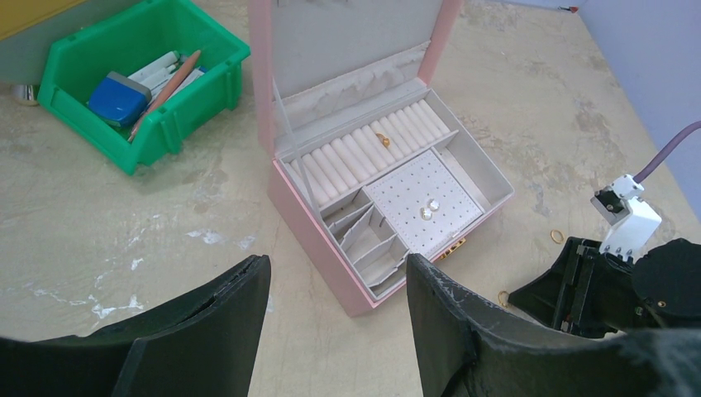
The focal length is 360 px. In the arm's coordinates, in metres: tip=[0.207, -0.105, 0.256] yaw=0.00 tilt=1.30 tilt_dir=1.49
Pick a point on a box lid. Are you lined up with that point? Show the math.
Box lid: at (341, 49)
Going straight down, the gripper lands at: (280, 328)
Error right in the image ~ 0.019 m
Error up in the image ~ 0.224 m
Image right, in the arm's axes = (cos(yaw), sin(yaw)) = (cos(0.00), sin(0.00)) = (1.000, 0.000)
Image up, in the arm's axes = (-sin(yaw), cos(yaw)) = (0.000, 1.000)
Move = error right * image right + error up * image up = 0.019 * (1.000, 0.000) + 0.224 * (0.000, 1.000) = (0.019, 0.224) m
Goal = tip + move = (0.207, -0.105) + (0.019, 0.224) = (0.226, 0.119) m
Length of the move = sqrt(0.019**2 + 0.224**2) = 0.225 m
Lined up (within 0.02 m)? 0.225 >= 0.02, so no
